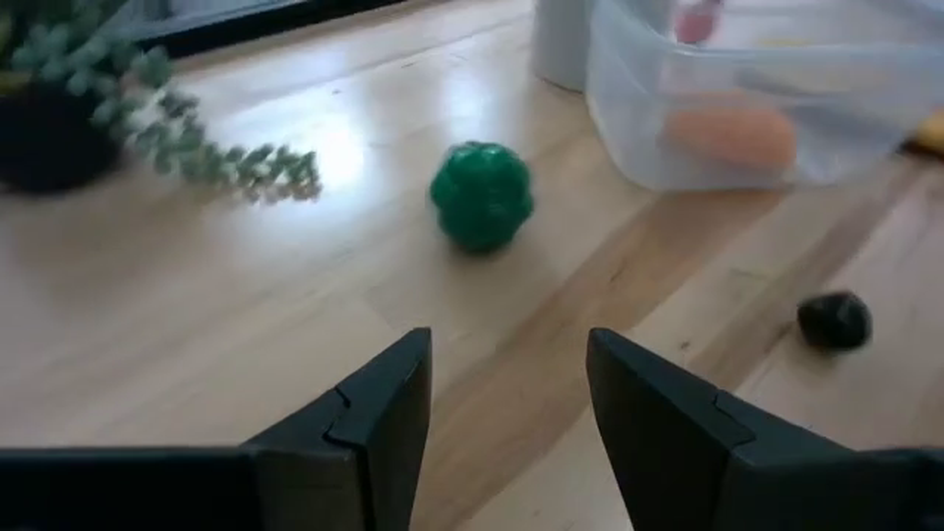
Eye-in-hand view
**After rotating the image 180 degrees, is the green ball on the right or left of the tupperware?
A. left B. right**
B

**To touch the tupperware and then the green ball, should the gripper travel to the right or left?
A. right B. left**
B

